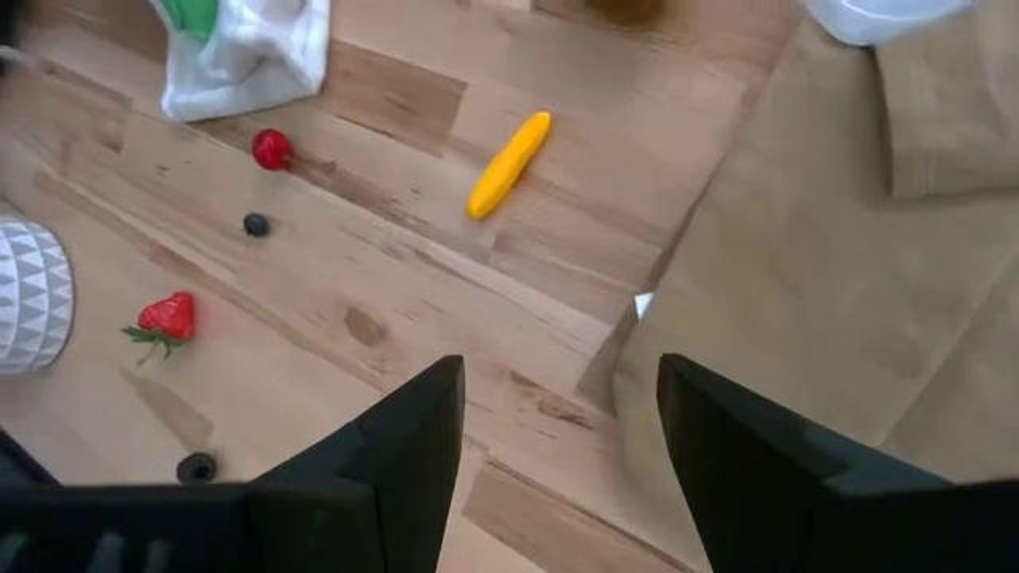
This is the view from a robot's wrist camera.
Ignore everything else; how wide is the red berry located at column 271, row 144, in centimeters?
2.3 centimeters
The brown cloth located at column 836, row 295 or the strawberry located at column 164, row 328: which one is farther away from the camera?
the strawberry
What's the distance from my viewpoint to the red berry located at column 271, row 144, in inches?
12.4 inches
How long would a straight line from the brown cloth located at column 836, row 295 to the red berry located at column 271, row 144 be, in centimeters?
31.6 centimeters
